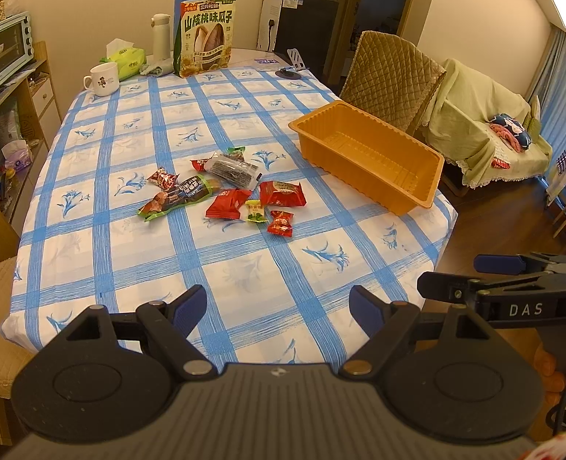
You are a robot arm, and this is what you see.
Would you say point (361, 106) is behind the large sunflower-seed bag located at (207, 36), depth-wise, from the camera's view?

yes

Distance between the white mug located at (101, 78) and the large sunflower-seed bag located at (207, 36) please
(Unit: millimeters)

328

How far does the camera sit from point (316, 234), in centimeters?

38.9

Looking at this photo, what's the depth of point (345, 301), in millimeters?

329

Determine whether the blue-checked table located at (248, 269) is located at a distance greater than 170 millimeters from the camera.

yes

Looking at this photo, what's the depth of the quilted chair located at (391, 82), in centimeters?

94.4

